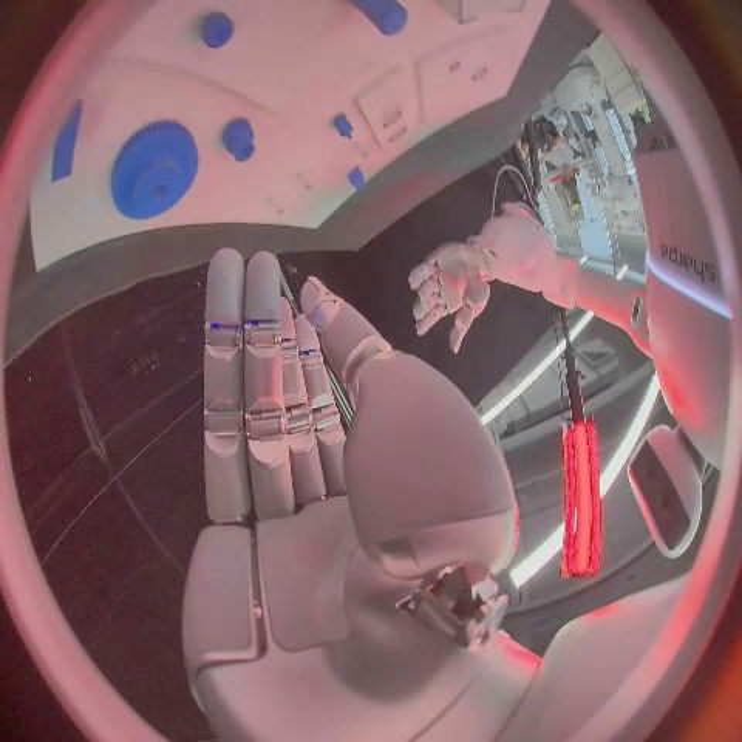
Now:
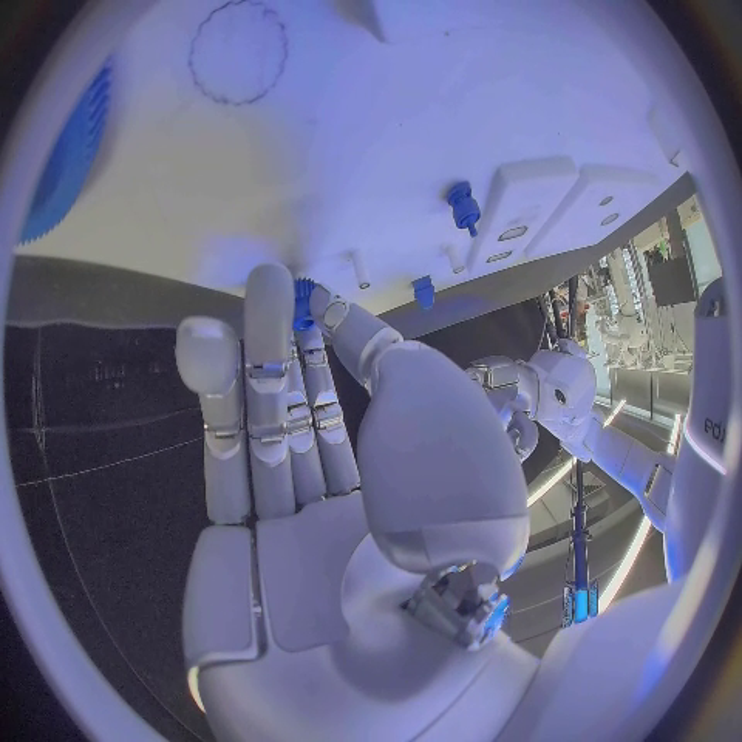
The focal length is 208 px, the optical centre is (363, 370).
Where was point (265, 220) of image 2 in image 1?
[249, 177]
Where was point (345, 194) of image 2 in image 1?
[281, 150]
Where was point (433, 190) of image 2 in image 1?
[323, 126]
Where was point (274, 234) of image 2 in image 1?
[255, 181]
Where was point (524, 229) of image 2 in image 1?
[399, 112]
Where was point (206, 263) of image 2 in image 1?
[225, 208]
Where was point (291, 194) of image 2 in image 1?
[258, 162]
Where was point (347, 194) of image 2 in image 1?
[282, 150]
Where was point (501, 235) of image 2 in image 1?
[384, 124]
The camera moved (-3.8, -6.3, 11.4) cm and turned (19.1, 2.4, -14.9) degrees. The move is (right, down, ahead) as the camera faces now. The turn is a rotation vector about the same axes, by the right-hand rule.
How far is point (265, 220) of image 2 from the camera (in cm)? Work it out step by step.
Match in image 1: (249, 177)
Lens distortion: too large to triangulate
Estimated depth ≈ 7.7 cm
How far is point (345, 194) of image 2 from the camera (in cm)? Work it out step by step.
Match in image 1: (281, 150)
Lens distortion: too large to triangulate
Estimated depth ≈ 7.8 cm
